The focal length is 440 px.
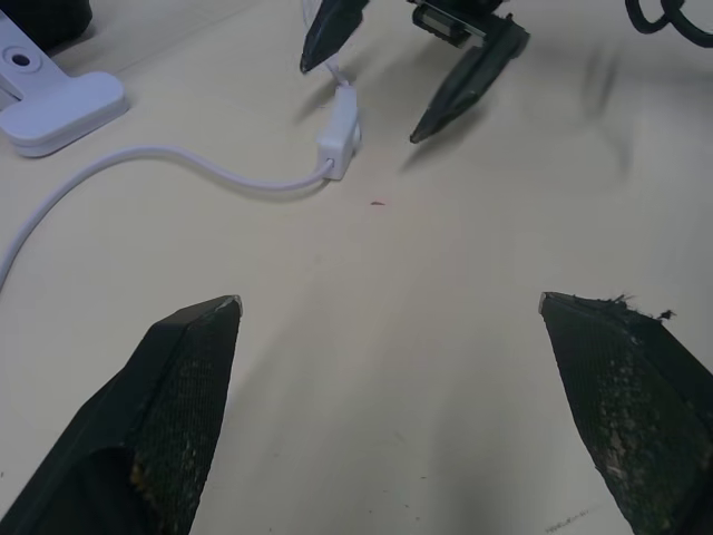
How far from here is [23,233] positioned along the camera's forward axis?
0.684ft

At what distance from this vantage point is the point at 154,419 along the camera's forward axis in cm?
6.2

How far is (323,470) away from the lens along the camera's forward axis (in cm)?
14.1

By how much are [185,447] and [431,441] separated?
10.1 centimetres

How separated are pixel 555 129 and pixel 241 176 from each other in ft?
0.61

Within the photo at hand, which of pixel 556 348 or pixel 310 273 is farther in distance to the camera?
pixel 310 273

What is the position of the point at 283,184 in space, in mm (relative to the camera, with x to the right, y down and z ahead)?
(-38, -44, 226)

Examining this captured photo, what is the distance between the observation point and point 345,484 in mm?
142

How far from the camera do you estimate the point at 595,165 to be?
24.2cm

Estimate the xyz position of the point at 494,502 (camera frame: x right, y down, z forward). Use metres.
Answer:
(0.043, 0.073, 0.136)

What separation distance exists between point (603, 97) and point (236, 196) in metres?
0.24

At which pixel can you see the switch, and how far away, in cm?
(340, 133), 22.6 cm

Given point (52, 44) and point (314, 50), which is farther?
point (52, 44)

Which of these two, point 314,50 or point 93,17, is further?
point 93,17

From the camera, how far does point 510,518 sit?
0.436 feet

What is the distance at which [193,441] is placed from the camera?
7.3cm

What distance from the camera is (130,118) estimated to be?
10.58 inches

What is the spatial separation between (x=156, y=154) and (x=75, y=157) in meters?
0.05
